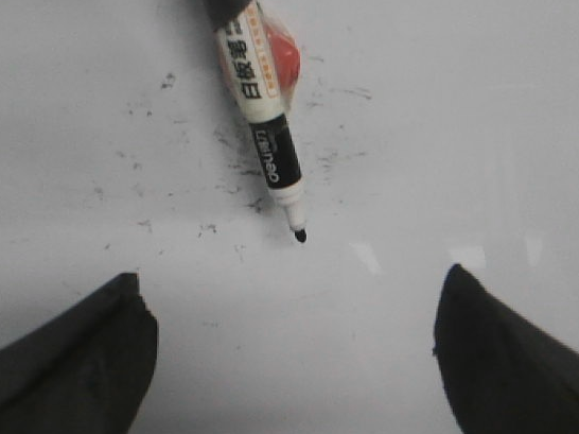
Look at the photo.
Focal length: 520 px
[request] Could you check which is nearer to the camera, the spot at [139, 94] or the spot at [226, 52]? Answer in JSON.
[reply] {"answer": "spot at [226, 52]"}
[request] What's the length of the vector from the spot at [499, 80] to the spot at [455, 15], in centimetres? Answer in JSON.
[reply] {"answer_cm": 3.3}
[request] Camera-to-spot at [499, 80] range, in centimetres? Answer in JSON.
[reply] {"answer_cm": 21.0}
[request] distance from camera to the spot at [506, 166], in centimetres? Answer in JSON.
[reply] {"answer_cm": 22.9}
[request] Camera distance of the spot at [455, 15], in centimetres? Answer in JSON.
[reply] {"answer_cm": 19.7}
[request] How far does the spot at [396, 237] lie from the point of view of this shot, in centimetres? Answer in JSON.
[reply] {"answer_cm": 24.4}
[request] Calculate the distance from the spot at [506, 166] to the spot at [396, 237]. Report lengths in centimetres. Answer in JSON.
[reply] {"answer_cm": 5.8}
